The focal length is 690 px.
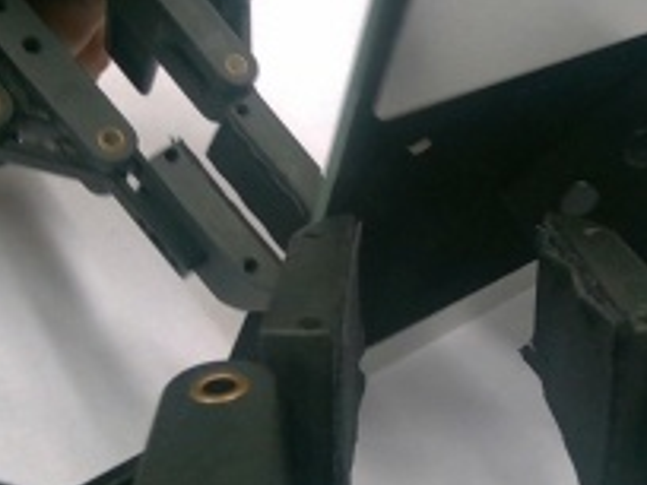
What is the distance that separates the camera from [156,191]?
0.481 ft

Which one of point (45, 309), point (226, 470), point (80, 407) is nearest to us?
point (226, 470)

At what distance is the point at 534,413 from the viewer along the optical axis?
7.88 inches

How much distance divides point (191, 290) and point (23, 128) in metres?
0.090

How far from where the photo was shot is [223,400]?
68mm

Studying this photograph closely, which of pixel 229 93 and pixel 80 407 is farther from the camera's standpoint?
pixel 80 407

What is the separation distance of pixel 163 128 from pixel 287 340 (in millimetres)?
230

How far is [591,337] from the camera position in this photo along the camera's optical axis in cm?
7.6

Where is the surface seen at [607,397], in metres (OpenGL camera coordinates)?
(0.030, -0.017, -0.072)

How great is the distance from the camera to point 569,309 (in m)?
0.082

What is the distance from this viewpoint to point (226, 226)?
0.145 meters

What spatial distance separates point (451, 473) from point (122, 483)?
0.137 metres

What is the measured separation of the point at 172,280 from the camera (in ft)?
0.756

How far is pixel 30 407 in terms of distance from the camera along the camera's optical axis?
7.77 inches

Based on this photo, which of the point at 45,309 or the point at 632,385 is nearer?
the point at 632,385

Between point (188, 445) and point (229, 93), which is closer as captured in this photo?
point (188, 445)

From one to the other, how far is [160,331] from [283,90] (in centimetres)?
13.6

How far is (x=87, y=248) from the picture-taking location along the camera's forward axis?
0.782ft

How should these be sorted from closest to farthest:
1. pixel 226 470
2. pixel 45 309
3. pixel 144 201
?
pixel 226 470 < pixel 144 201 < pixel 45 309

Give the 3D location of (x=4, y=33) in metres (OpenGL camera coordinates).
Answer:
(-0.063, 0.042, -0.142)

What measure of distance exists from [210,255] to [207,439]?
85mm

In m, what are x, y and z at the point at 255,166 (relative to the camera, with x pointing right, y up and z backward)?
(-0.015, 0.018, -0.160)
